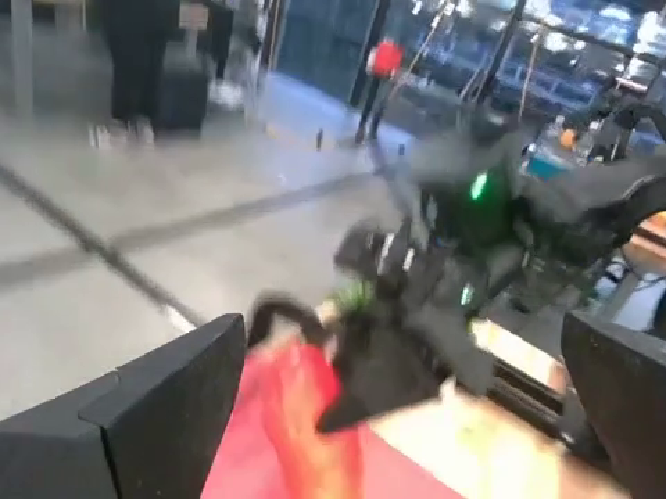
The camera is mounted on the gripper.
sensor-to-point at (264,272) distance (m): 2.3
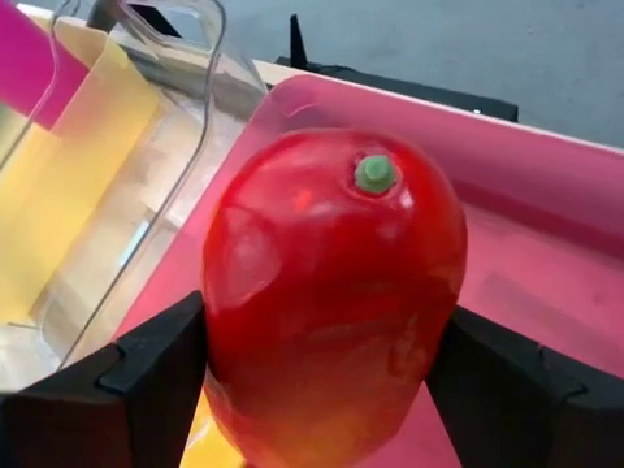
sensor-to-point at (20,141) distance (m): 0.4
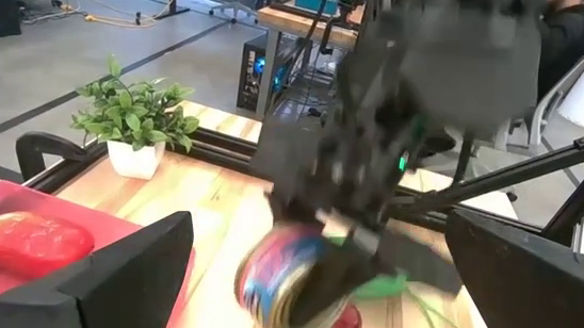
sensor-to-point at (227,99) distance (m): 2.7
